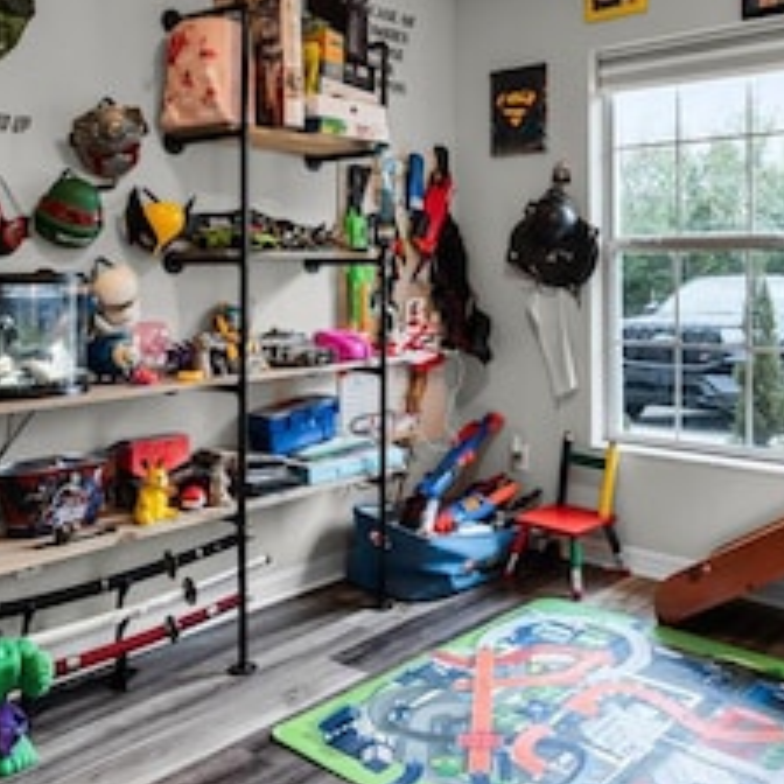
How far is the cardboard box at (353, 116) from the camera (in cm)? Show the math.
Edge pixels: (306, 105), (388, 121)
True span ≈ 29.8 cm
Apparent span = √((388 - 306)² + (121 - 105)²) = 84 px
Focal length ≈ 880 px
Distance from the camera = focal length × true span / apparent span = 880 × 29.8 / 84 = 312.2 cm
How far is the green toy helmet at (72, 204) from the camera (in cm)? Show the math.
Edge pixels: (68, 169), (68, 249)
True span ≈ 24.1 cm
Apparent span = 249 - 169 = 80 px
Distance from the camera = focal length × true span / apparent span = 880 × 24.1 / 80 = 265.1 cm
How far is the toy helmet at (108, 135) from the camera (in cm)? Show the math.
Edge pixels: (118, 101), (93, 178)
True span ≈ 25.4 cm
Apparent span = √((118 - 93)² + (178 - 101)²) = 81 px
Distance from the camera = focal length × true span / apparent span = 880 × 25.4 / 81 = 276.0 cm
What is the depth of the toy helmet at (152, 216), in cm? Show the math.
Edge pixels: (122, 219), (189, 219)
True span ≈ 21.9 cm
Apparent span = 189 - 122 = 67 px
Distance from the camera = focal length × true span / apparent span = 880 × 21.9 / 67 = 287.6 cm
